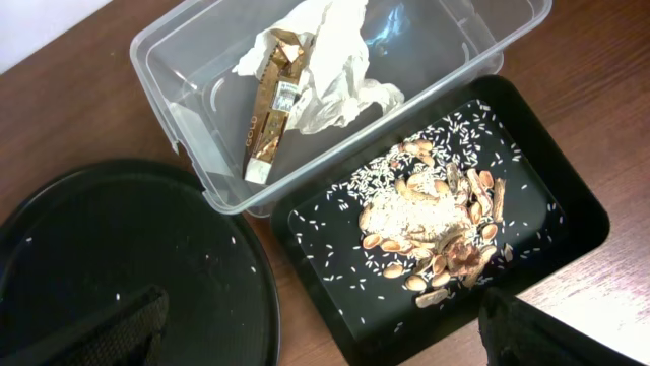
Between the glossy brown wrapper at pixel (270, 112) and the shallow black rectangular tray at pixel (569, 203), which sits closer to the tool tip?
The glossy brown wrapper.
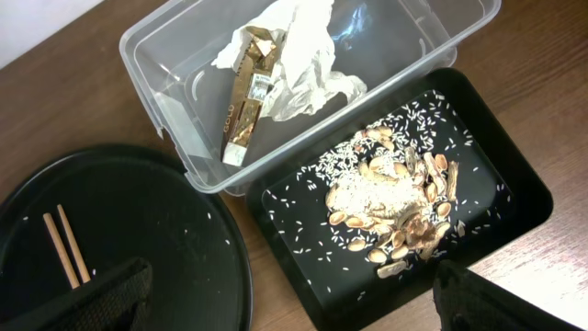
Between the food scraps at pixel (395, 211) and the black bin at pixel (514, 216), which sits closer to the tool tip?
The food scraps.
